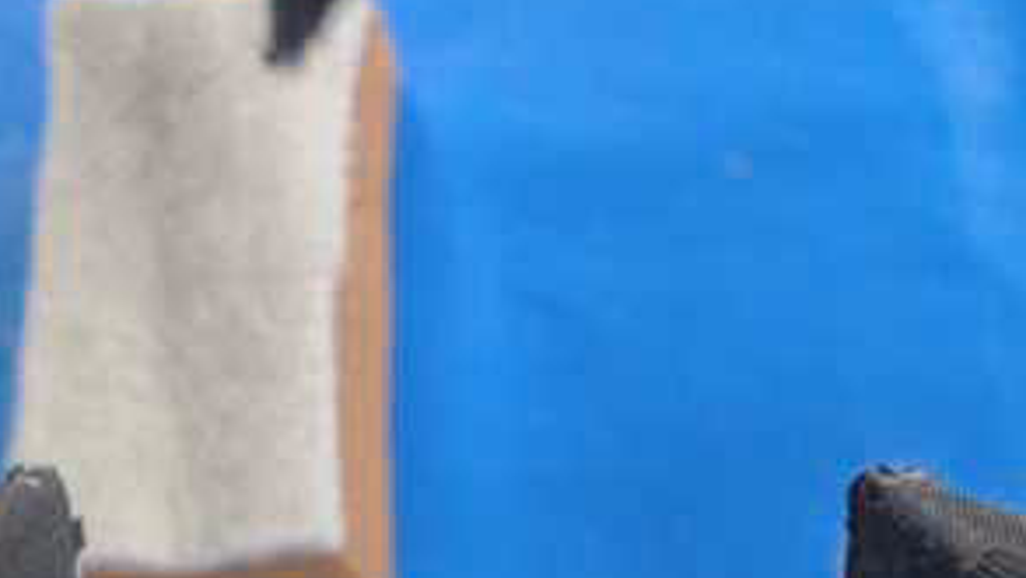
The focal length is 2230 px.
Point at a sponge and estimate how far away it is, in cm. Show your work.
Location: (204, 327)
Endpoints: (29, 301), (386, 301)
Size in the image = 386 - 29 = 357 px
Actual size ≈ 5.9 cm
Depth = focal length * actual size / size in the image = 2230 * 5.9 / 357 = 36.9 cm
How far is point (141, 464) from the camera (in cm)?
34.7
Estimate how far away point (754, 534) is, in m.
0.36
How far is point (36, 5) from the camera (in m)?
0.42
